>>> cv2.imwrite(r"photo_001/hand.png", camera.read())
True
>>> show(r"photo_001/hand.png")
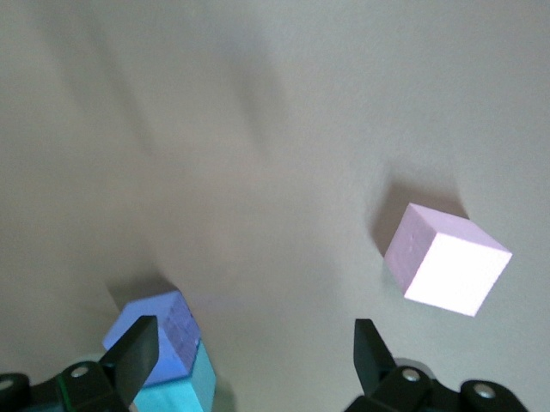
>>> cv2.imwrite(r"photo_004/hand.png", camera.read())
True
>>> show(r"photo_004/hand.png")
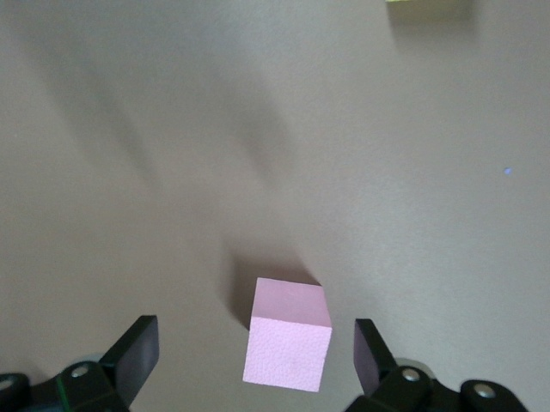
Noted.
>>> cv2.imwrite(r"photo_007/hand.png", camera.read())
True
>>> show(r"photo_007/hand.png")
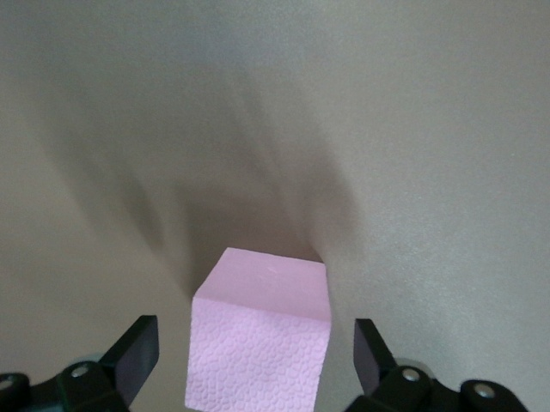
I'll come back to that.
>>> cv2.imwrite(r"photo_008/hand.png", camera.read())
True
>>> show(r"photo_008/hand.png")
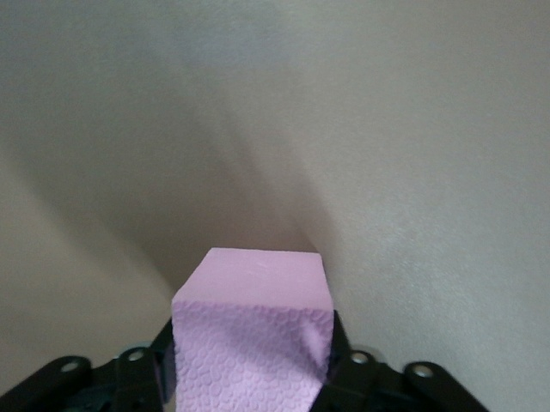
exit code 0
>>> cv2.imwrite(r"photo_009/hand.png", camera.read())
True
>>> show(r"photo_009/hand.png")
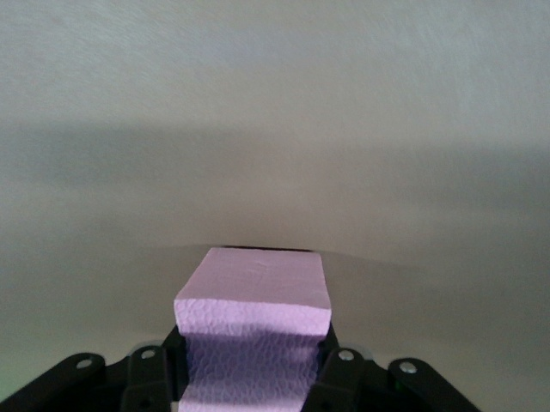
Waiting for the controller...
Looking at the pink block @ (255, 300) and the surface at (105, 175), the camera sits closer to the pink block @ (255, 300).
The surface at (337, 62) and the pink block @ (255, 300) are 0.112 m apart.
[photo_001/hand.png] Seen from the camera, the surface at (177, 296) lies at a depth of 0.336 m.
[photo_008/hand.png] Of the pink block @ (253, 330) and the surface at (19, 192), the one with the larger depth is the surface at (19, 192).
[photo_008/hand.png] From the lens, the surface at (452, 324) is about 0.182 m away.
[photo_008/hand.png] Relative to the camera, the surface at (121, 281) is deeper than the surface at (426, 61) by 0.033 m.
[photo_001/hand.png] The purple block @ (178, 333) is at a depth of 0.318 m.
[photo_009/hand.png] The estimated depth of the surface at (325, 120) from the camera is 0.162 m.
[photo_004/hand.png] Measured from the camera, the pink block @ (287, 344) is 0.246 m away.
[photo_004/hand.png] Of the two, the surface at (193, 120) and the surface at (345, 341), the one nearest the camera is the surface at (193, 120).
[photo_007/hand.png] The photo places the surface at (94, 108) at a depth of 0.189 m.
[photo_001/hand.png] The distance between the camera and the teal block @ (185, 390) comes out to 0.317 m.
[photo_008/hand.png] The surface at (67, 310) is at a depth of 0.195 m.
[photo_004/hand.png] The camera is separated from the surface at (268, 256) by 0.294 m.
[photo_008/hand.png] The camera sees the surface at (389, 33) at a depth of 0.154 m.
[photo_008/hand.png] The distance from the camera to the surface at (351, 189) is 0.171 m.
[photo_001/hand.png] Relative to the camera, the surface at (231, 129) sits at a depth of 0.279 m.
